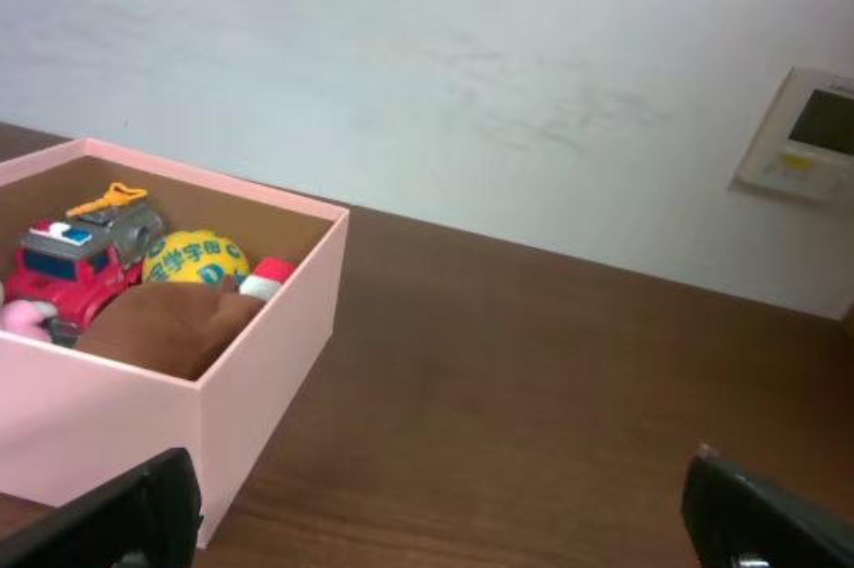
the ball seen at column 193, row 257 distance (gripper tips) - 285 mm
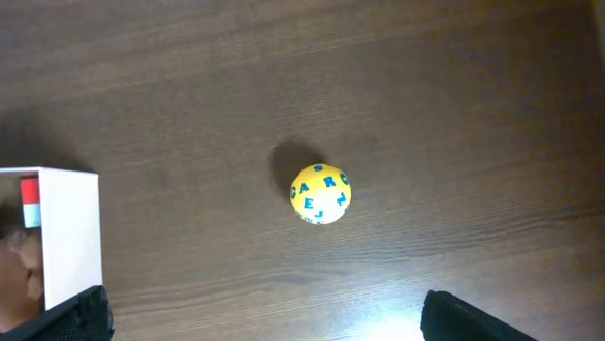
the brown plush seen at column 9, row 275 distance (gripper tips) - 348 mm
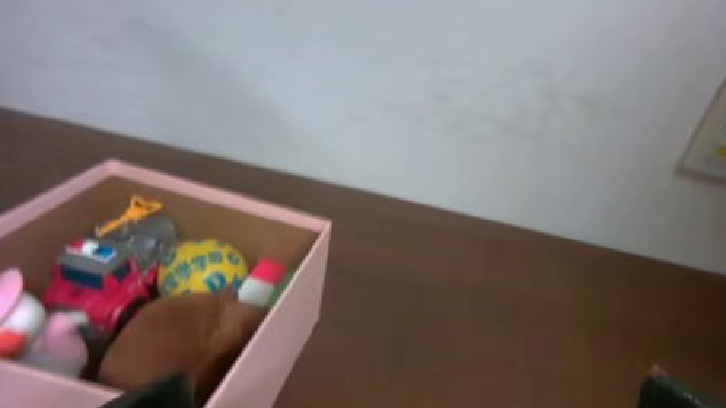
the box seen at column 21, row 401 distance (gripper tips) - 239 mm
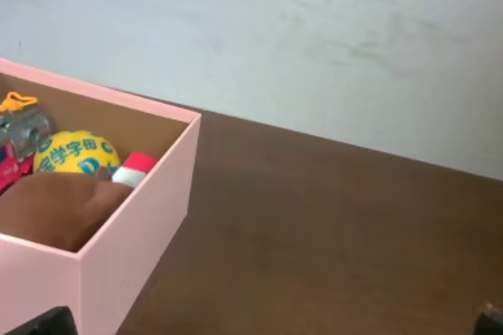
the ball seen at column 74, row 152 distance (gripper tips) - 285 mm
